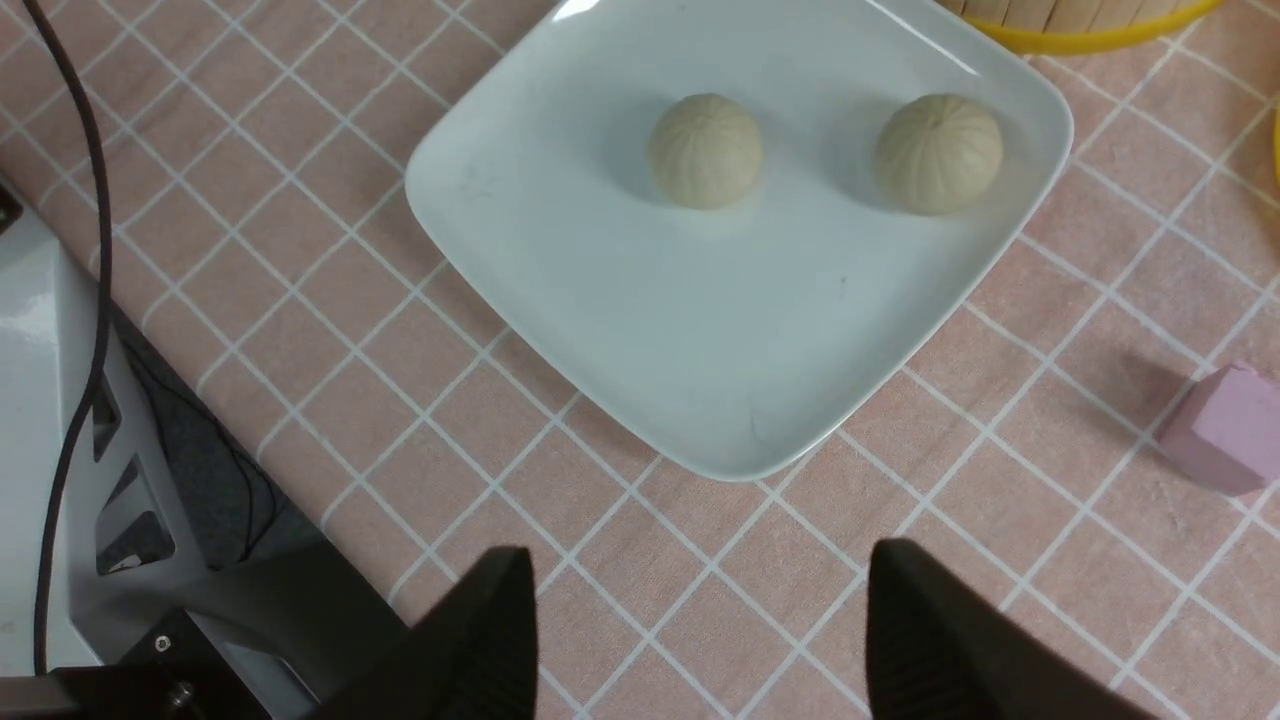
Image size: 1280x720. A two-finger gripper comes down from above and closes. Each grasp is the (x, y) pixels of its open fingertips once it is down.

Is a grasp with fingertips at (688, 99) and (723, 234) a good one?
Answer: Yes

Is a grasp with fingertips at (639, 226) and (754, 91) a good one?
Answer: Yes

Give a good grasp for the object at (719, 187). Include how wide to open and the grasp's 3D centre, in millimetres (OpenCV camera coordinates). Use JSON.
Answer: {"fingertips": [[631, 179], [783, 148]], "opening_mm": 72, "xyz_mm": [22, -99, 423]}

